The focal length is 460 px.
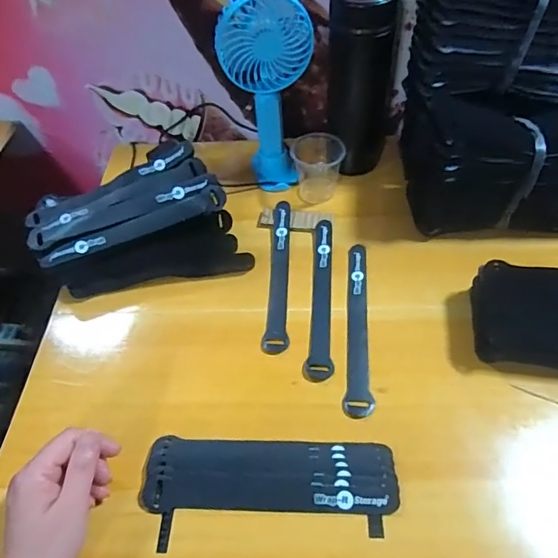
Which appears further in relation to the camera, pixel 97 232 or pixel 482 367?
pixel 97 232

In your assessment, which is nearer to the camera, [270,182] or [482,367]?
[482,367]

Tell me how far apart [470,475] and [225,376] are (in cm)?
22.8

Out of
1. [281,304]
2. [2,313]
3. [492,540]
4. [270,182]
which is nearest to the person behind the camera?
[492,540]

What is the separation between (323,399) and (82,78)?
1.918 feet

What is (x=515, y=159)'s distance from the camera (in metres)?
0.480

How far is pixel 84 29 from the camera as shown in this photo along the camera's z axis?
2.084 ft

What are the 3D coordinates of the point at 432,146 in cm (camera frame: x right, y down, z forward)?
(16.3, -14.1, 49.5)

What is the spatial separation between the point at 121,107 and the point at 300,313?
17.81 inches

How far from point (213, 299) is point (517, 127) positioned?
37.9cm

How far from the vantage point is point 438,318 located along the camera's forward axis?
0.473m

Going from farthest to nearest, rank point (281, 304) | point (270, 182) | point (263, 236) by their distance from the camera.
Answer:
point (270, 182) > point (263, 236) > point (281, 304)

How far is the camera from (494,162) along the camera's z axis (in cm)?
48.1

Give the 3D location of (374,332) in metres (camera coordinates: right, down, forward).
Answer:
(0.096, 0.054, 0.464)

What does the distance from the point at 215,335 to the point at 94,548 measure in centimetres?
20.5

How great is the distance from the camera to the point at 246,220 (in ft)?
1.899

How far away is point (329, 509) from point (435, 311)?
22.3 centimetres

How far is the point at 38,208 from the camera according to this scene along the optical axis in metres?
0.531

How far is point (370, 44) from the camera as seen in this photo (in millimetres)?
530

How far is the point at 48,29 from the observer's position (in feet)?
2.114

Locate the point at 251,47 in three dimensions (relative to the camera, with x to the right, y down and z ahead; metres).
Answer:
(-0.030, -0.258, 0.519)

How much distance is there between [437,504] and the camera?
1.184ft

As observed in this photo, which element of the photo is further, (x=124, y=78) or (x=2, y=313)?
(x=2, y=313)
